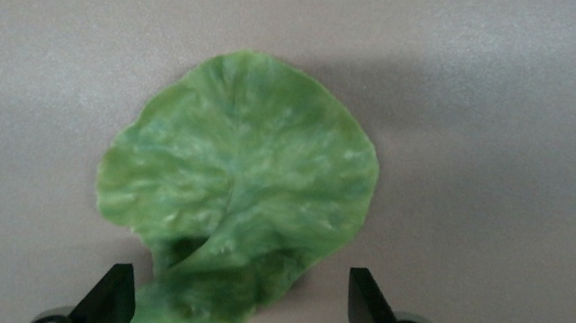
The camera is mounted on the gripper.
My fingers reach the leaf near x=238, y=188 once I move 0 cm to the left, 4 cm up and 1 cm forward.
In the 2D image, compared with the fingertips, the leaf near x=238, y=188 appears higher.
